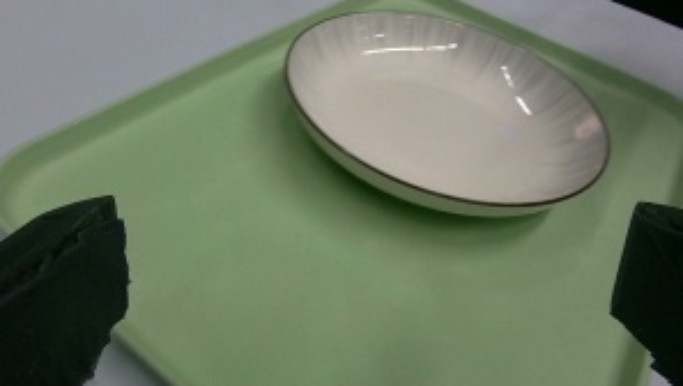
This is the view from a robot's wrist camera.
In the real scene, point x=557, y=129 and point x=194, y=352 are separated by 9.5in, point to point.
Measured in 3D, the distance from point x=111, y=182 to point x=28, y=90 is 3.6in.
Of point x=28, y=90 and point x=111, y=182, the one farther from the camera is point x=28, y=90.
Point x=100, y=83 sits 11.1in from the camera.
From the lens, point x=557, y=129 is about 12.0in away.
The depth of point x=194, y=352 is 7.1in.
